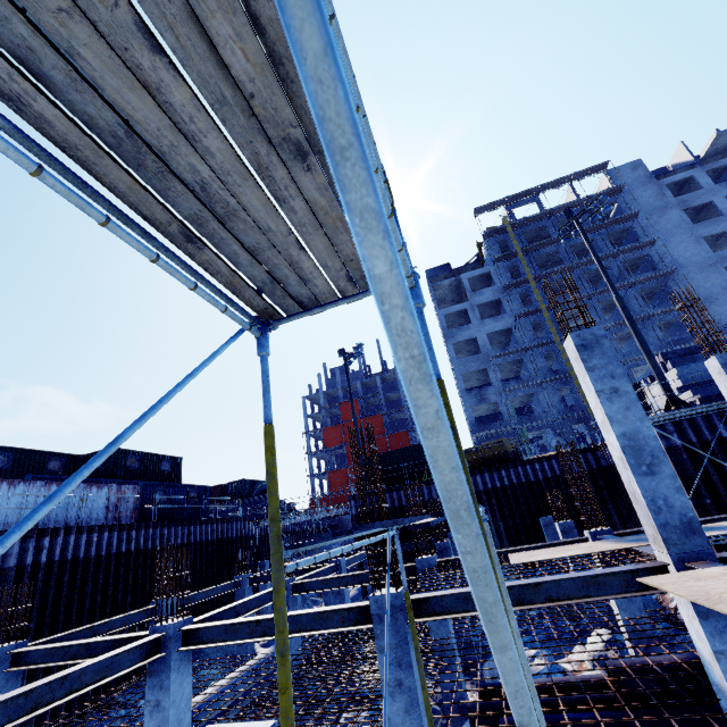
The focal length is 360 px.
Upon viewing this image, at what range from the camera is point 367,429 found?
26.1 feet

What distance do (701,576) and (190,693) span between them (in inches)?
375

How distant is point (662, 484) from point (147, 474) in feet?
92.9

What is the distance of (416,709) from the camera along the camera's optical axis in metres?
5.99

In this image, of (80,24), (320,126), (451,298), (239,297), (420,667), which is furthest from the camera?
(451,298)

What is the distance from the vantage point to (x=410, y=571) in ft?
37.4

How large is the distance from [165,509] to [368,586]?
530 inches

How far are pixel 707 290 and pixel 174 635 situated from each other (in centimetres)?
5044

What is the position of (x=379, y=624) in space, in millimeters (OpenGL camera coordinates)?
(297, -4707, -6562)

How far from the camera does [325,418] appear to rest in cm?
7106

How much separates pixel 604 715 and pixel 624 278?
1719 inches

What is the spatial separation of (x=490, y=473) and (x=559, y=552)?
49.7 feet

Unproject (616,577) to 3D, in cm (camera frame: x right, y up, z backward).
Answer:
(418, -354, -602)

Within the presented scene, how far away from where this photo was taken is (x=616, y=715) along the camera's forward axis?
6.88 meters

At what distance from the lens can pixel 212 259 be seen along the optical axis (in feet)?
8.73

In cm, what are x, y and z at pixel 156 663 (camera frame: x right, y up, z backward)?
(-429, -622, -752)

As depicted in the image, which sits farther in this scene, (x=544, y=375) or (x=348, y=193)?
(x=544, y=375)

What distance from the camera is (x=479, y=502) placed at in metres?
22.4

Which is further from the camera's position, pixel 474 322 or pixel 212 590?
pixel 474 322

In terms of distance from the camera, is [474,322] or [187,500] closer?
[187,500]

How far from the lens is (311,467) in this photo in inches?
2694

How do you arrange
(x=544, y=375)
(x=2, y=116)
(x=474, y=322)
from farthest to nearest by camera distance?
(x=474, y=322) → (x=544, y=375) → (x=2, y=116)

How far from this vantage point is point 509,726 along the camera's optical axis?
18.5 feet
